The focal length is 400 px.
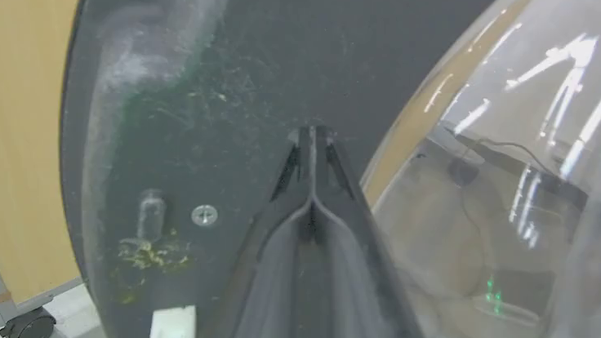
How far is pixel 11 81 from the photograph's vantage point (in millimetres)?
497

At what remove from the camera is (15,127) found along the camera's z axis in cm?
52.7

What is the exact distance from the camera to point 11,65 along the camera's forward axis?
1.602 ft

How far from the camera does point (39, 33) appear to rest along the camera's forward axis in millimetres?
486

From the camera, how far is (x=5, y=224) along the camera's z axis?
588mm

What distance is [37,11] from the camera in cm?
47.3

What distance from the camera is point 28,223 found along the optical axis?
60.7 centimetres

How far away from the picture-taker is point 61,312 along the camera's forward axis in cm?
71.6
